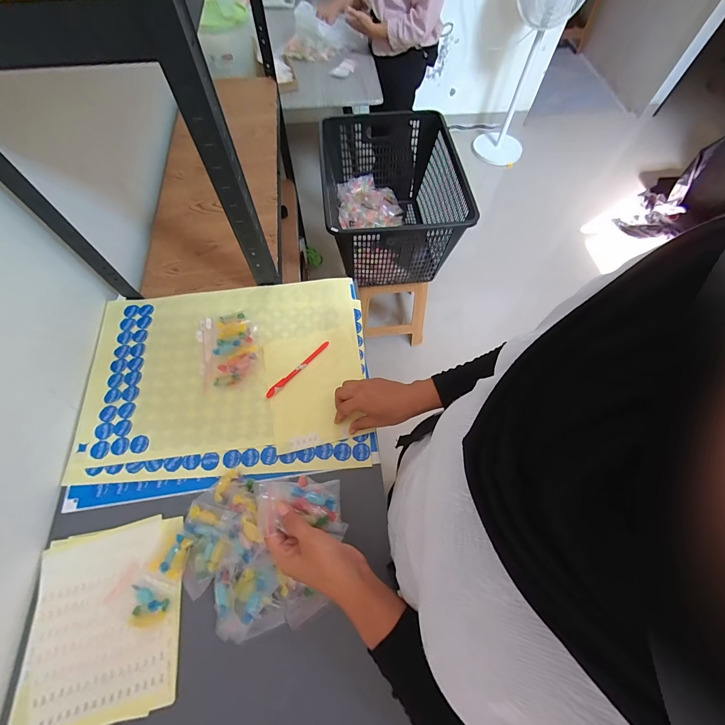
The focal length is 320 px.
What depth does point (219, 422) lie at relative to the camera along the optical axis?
20.77 inches

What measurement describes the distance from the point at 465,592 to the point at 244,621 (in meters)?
0.329

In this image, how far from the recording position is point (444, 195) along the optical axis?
1.032m

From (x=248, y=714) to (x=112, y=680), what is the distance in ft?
0.597

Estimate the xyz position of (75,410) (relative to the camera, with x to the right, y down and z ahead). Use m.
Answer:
(-0.465, 0.077, 0.525)

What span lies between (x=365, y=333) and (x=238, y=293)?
757mm

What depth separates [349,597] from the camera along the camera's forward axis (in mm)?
319

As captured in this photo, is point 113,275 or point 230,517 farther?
point 113,275

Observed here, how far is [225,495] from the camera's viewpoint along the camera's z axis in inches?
18.74

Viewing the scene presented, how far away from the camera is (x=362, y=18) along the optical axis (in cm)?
103.9

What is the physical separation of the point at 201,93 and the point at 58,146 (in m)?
0.399

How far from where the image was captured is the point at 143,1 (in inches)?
11.19

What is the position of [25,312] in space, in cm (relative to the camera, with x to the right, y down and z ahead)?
(-50.0, -7.4, 48.1)

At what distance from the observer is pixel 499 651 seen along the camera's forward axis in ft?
0.623

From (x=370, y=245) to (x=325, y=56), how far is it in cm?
82.2

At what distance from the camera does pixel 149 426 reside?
0.524 metres

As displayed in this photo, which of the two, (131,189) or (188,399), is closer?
(188,399)

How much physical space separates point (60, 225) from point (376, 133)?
37.42 inches

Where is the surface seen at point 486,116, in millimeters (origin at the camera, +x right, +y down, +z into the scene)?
(722, -1436, 1894)

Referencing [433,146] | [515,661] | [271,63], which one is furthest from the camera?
[433,146]

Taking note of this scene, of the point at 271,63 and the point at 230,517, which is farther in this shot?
the point at 271,63

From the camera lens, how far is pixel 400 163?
44.62 inches

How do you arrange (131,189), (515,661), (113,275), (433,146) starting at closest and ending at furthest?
(515,661) → (113,275) → (131,189) → (433,146)
